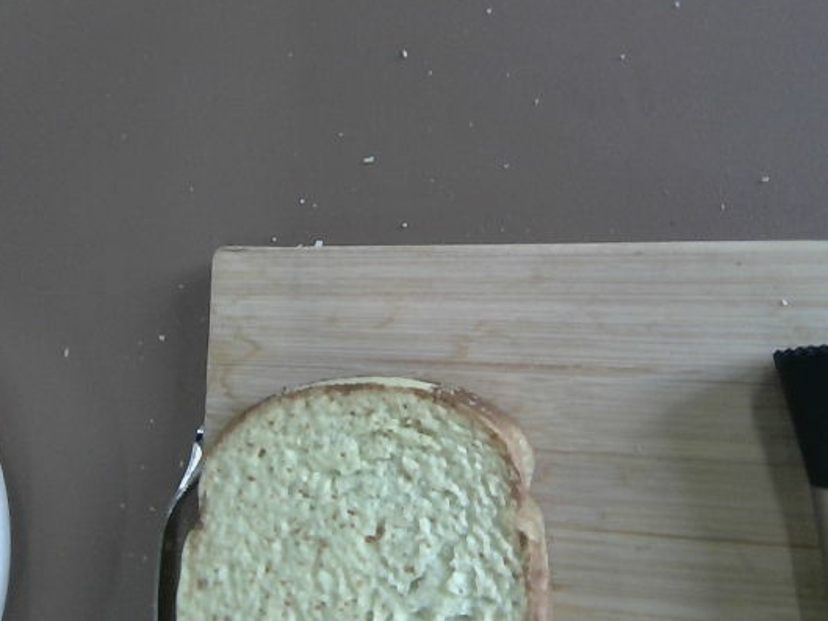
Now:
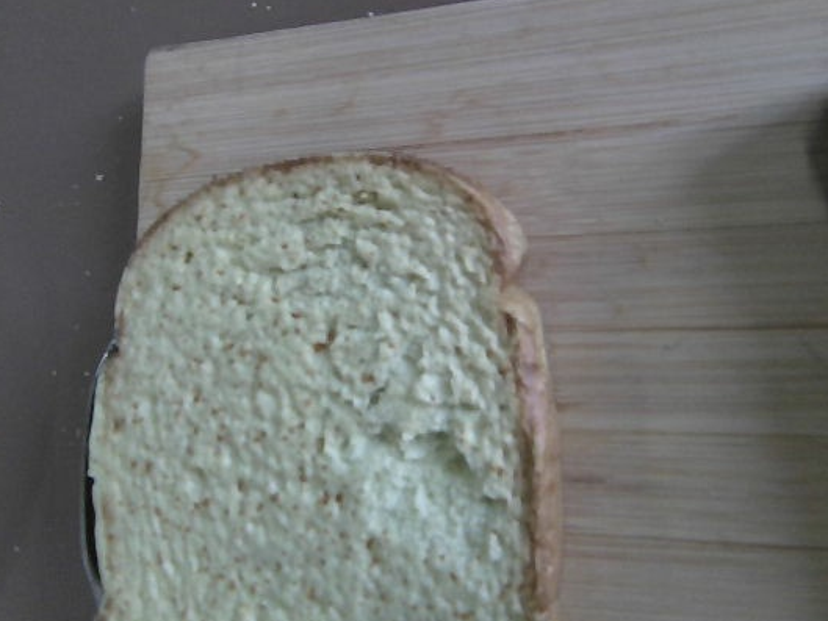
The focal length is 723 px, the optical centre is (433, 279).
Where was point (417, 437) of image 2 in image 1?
[447, 618]
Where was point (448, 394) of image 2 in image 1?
[473, 589]
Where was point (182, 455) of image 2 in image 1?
[255, 614]
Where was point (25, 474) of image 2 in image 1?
[100, 596]
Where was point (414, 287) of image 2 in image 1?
[448, 501]
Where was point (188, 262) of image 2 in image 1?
[261, 457]
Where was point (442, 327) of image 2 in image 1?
[469, 536]
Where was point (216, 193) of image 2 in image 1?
[286, 403]
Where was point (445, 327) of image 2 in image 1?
[472, 536]
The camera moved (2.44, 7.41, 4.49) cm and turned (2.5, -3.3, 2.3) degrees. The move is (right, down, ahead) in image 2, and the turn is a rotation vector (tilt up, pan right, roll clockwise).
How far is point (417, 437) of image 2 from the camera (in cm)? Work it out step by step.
Same point in image 1: (447, 618)
Lens distortion: small
With the camera's turn undone = (447, 618) rotated by (-2.5, 3.3, -2.3) degrees = (504, 657)
Disparity in y = 657 − 437 = 220 px
Pixels from centre = 657 − 279 = 378 px
Depth = (focal length × move down − pixels from centre × move ahead) / disparity = (723 × 7.41 − 378 × 4.49) / 220 = (5357.43 − 1697.22) / 220 = 3660.21 / 220 = 16.6 cm
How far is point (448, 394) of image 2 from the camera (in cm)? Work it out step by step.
Same point in image 1: (473, 589)
Lens distortion: small
With the camera's turn undone = (473, 589) rotated by (-2.5, 3.3, -2.3) degrees = (530, 626)
Disparity in y = 626 − 394 = 232 px
Pixels from centre = 626 − 279 = 347 px
Depth = (focal length × move down − pixels from centre × move ahead) / disparity = (723 × 7.41 − 347 × 4.49) / 232 = (5357.43 − 1558.03) / 232 = 3799.4 / 232 = 16.4 cm
